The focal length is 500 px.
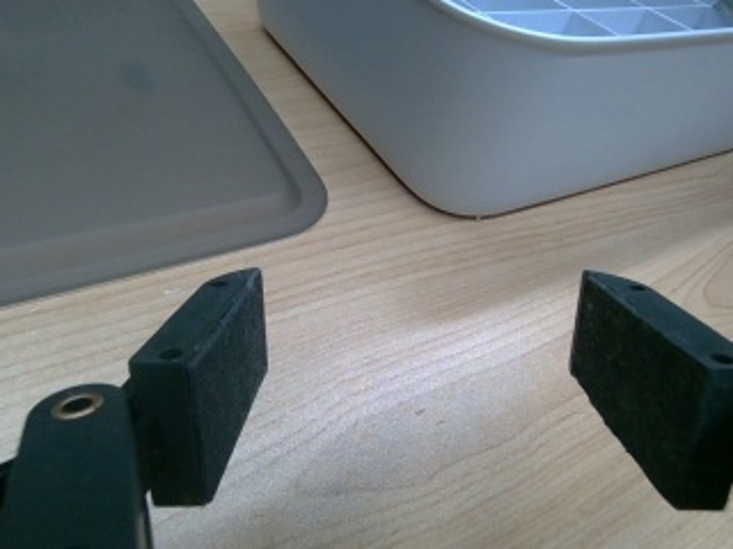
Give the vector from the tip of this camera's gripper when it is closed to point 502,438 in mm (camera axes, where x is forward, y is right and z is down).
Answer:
(28, 28, 39)

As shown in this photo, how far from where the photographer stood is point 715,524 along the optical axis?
0.126 meters

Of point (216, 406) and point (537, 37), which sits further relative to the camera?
point (537, 37)

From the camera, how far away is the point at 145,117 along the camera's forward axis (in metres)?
0.219

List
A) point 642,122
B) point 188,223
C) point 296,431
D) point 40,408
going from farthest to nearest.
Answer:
point 642,122 > point 188,223 > point 296,431 > point 40,408

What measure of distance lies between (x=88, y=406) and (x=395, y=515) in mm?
83

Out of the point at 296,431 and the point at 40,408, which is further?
the point at 296,431

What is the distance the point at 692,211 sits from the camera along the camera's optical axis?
0.790ft

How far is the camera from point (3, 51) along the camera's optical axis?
0.782ft

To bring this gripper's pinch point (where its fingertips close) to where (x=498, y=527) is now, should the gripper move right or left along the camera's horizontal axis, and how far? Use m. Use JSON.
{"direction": "right", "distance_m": 0.022}

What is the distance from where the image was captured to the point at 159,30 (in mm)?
278

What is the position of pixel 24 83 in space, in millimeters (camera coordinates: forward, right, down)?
(223, -153, -86)

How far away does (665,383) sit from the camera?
7.3cm

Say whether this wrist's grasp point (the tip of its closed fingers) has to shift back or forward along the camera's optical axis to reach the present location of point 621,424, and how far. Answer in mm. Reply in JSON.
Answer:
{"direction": "back", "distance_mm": 28}

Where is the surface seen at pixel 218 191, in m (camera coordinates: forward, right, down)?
(0.195, -0.058, -0.033)

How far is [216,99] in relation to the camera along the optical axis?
0.239m

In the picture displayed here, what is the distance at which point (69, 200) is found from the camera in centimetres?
17.9

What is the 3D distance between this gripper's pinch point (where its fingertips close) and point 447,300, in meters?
0.064

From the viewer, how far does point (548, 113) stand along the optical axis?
0.582 feet

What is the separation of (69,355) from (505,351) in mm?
130

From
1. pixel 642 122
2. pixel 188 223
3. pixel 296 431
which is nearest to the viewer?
pixel 296 431

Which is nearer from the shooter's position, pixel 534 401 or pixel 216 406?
pixel 216 406

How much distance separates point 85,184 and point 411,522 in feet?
0.532

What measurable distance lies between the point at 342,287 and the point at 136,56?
18.0 centimetres

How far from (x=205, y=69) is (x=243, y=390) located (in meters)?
0.219

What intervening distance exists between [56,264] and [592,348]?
0.157 m

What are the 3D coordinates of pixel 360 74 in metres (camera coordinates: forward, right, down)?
(0.210, -0.002, -0.085)
